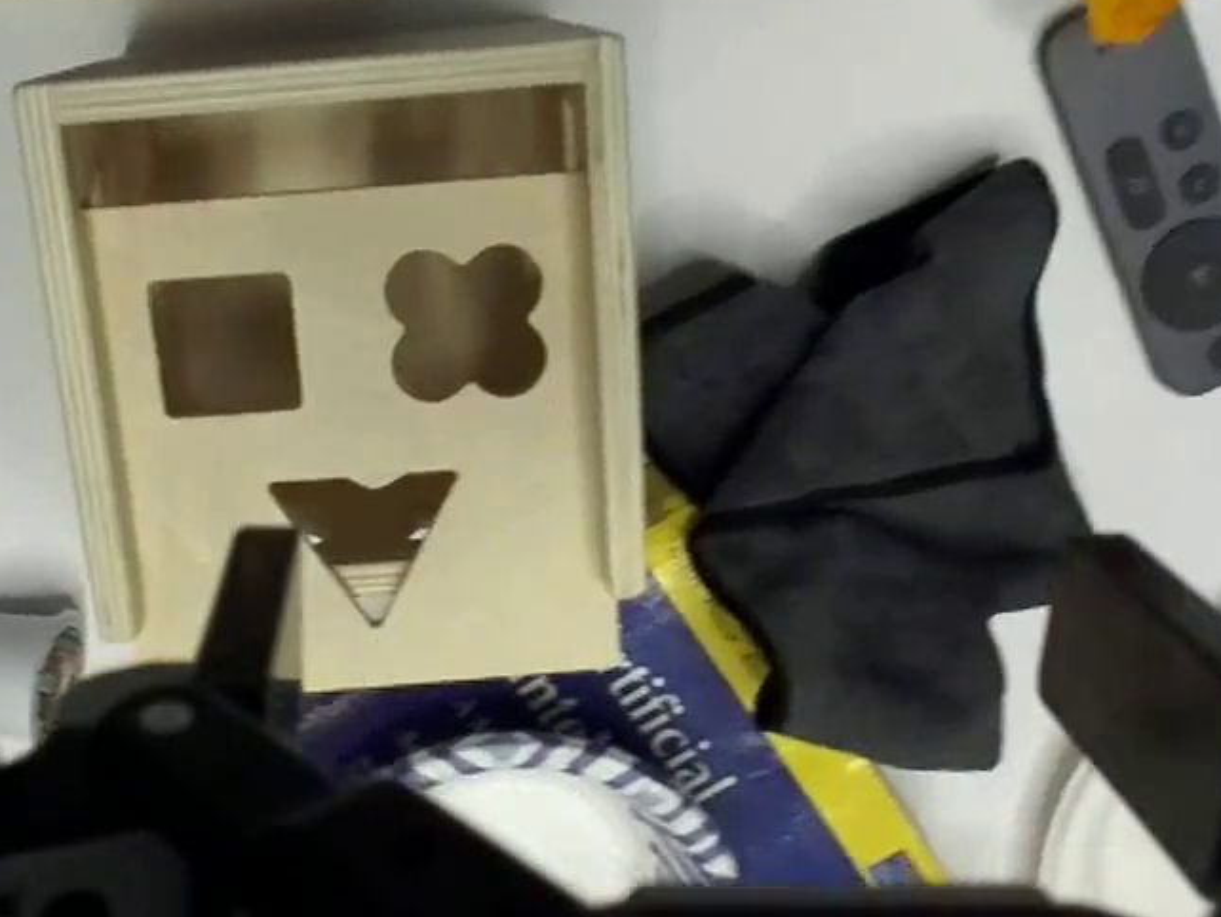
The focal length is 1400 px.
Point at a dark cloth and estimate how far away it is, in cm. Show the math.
Pixel: (887, 451)
Edges: (843, 234), (894, 766)
Size in pixels = √((894 − 843)² + (766 − 234)²) = 534 px
True size ≈ 17.4 cm
Depth = focal length × true size / size in pixels = 1400 × 17.4 / 534 = 45.6 cm
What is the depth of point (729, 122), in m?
0.456
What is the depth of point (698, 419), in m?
0.443
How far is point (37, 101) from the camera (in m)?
0.320
